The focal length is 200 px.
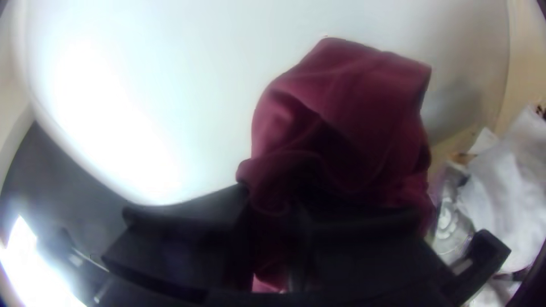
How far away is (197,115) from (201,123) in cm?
2.6

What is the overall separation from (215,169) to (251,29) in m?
0.466

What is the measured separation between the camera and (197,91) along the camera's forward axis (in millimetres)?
399

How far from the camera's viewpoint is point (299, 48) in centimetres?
31.6

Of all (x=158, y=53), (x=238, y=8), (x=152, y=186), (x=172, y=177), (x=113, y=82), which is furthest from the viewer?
(x=152, y=186)

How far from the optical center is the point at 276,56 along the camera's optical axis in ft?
1.086

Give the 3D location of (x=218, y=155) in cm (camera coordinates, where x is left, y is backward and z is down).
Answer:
(16.5, -56.2, 7.5)

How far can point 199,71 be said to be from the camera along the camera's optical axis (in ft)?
1.195

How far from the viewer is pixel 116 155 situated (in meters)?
0.694

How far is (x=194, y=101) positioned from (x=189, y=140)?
153 mm

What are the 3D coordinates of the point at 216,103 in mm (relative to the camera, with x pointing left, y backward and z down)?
(127, -420, -59)

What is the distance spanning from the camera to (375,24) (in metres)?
0.264

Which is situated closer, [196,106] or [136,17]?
[136,17]

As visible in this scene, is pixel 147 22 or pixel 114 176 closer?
pixel 147 22

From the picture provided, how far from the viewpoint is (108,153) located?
70.7 cm

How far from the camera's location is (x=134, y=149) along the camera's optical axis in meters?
0.623

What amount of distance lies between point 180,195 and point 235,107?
0.703m

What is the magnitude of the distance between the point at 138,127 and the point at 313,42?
0.560 meters

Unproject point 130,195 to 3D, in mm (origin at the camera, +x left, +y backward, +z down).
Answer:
(1091, -1137, 496)

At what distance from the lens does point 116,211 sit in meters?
1.193

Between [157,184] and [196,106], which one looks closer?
[196,106]

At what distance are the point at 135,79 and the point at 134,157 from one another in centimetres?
45.0

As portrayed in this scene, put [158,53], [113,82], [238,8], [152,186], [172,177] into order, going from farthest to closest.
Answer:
[152,186]
[172,177]
[113,82]
[158,53]
[238,8]
